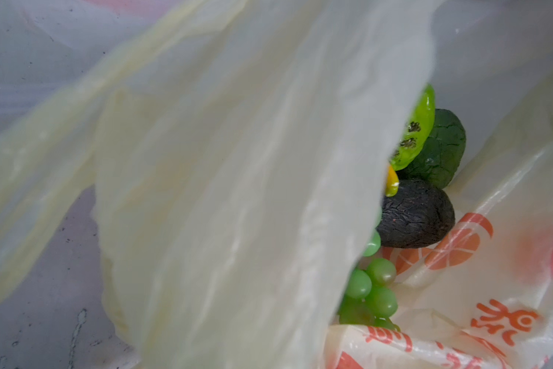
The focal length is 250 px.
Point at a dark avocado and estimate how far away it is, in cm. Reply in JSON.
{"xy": [418, 221], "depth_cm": 16.3}
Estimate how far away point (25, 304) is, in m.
0.143
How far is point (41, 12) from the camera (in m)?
0.173
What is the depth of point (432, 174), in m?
0.178
